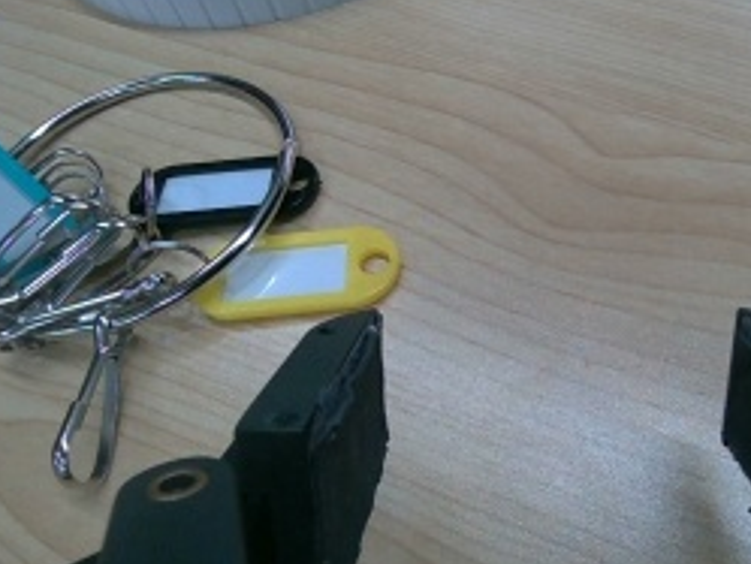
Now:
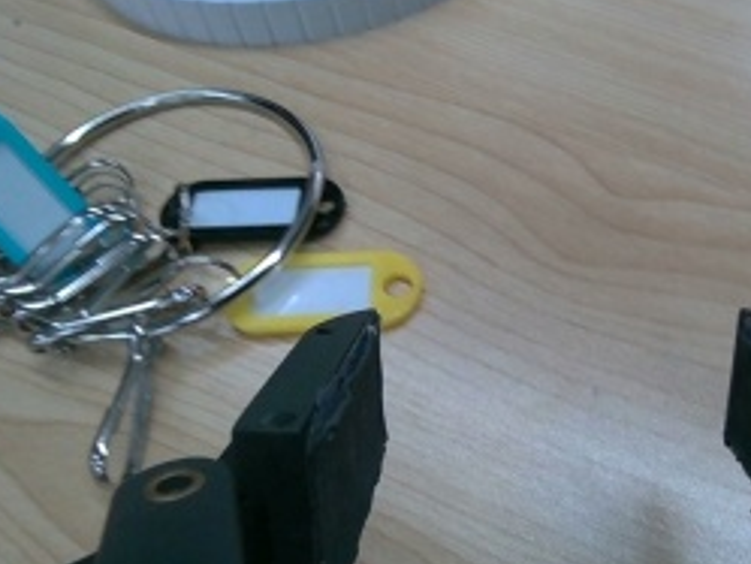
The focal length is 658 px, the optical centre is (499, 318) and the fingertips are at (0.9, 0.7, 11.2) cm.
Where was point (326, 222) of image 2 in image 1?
[299, 201]
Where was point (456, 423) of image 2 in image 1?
[439, 404]
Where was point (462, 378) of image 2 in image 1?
[445, 356]
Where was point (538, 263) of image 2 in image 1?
[522, 231]
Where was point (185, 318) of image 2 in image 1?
[154, 306]
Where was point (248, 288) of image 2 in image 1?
[217, 272]
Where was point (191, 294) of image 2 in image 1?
[160, 281]
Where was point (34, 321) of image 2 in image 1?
[0, 318]
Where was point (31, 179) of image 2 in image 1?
out of view
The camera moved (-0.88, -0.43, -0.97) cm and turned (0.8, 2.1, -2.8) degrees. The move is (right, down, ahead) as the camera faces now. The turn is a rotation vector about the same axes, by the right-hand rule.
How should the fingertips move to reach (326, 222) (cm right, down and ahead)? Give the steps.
Match in image 1: (299, 201)
Lens distortion: small
With the camera's turn undone = (299, 201) rotated by (-0.8, -2.1, 2.8) degrees = (279, 199)
Disparity in x = 279 - 326 = -47 px
Pixels from centre = 279 - 499 = -220 px
Depth = (focal length × move right - pixels from centre × move ahead) / disparity = (658 × (-0.88) - (-220) × (-0.97)) / (-47) = (-579.04 - 213.4) / (-47) = -792.44 / (-47) = 16.9 cm
Right of the camera = (x - centre x) × depth / focal length = (326 - 499) × 16.9 / 658 = -4.4 cm
Down from the camera = (y - centre y) × depth / focal length = (222 - 318) × 16.9 / 658 = -2.5 cm
Offset = (right, down, depth) - fingertips = (-4.4, -2.5, 16.9) - (0.9, 0.7, 11.2) = (-5.3, -3.2, 5.7) cm
Would closing now pinch that exact spot? no
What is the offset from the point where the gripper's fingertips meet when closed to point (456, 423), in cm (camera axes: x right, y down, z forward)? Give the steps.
Match in image 1: (439, 404)
Lens distortion: small
With the camera's turn undone = (439, 404) rotated by (-0.8, -2.1, 2.8) degrees = (410, 410)
Disparity in x = 410 - 456 = -46 px
Pixels from centre = 410 - 499 = -89 px
Depth = (focal length × move right - pixels from centre × move ahead) / disparity = (658 × (-0.88) - (-89) × (-0.97)) / (-46) = (-579.04 - 86.33) / (-46) = -665.37 / (-46) = 14.5 cm
Right of the camera = (x - centre x) × depth / focal length = (456 - 499) × 14.5 / 658 = -0.9 cm
Down from the camera = (y - centre y) × depth / focal length = (423 - 318) × 14.5 / 658 = 2.3 cm
Offset = (right, down, depth) - fingertips = (-0.9, 2.3, 14.5) - (0.9, 0.7, 11.2) = (-1.8, 1.6, 3.3) cm
Would closing now pinch that exact spot? no
